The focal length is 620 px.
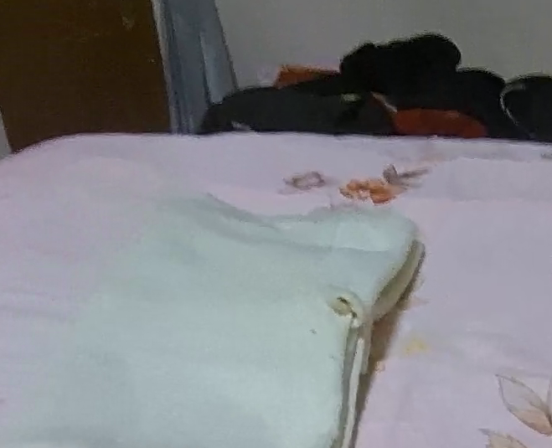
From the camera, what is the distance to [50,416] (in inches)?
13.06

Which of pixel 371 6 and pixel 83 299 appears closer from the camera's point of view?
pixel 83 299

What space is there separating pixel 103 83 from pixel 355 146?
194.5cm

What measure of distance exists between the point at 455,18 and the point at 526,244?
1717 mm

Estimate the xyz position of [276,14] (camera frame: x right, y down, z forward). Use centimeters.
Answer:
(-1.6, -74.2, 212.1)

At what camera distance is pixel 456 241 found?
0.462 m

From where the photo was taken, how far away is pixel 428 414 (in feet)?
1.001

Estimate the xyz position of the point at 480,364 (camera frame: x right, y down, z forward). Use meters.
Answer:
(0.116, 0.078, 0.334)

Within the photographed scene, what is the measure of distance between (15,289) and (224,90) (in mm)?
1769

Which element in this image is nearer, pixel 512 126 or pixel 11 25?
pixel 512 126

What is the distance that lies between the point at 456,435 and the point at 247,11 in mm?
2053

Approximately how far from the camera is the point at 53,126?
254.5 centimetres

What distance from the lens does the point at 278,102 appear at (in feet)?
4.479

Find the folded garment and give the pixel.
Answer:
[223,366]

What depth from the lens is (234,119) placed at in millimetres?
1336

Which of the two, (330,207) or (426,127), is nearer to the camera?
(330,207)

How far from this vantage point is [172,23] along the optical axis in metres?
2.074

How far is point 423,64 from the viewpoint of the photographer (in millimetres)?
1598
